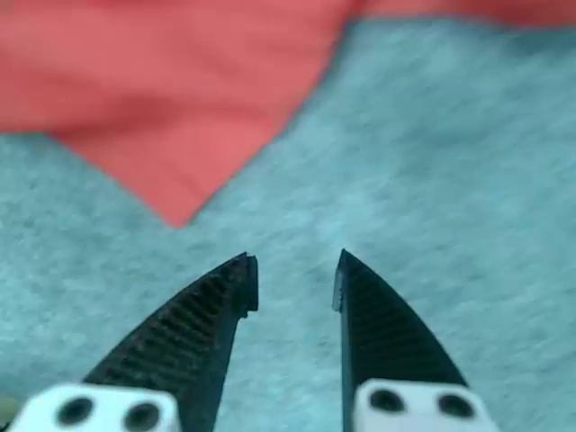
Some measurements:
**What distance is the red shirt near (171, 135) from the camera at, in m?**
approx. 0.15 metres

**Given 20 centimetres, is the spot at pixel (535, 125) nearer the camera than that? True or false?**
true

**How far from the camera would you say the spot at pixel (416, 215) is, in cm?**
approx. 17 centimetres

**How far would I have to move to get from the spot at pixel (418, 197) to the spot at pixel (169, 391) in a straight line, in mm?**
approx. 118 millimetres

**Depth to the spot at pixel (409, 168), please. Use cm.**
approx. 15 centimetres

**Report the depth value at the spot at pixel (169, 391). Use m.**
approx. 0.08 metres

